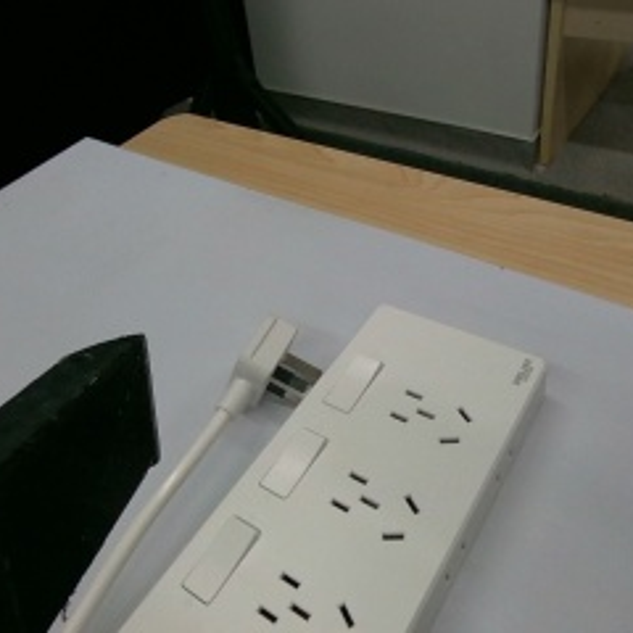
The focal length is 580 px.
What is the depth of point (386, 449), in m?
0.227
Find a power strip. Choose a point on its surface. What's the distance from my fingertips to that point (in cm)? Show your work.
Where the fingertips would meet: at (410, 349), depth ≈ 11.2 cm
Power strip: at (325, 549), depth ≈ 20.2 cm
Forward = object depth - fingertip depth = 20.2 - 11.2 = 9.0 cm
Right of the fingertips ≈ -2.3 cm
Down from the fingertips ≈ 7.6 cm
Total distance = sqrt(forward^2 + right^2 + down^2) = sqrt(9.0^2 + (-2.3)^2 + 7.6^2) = 12.0 cm
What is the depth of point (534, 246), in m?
0.369
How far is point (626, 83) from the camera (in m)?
1.729
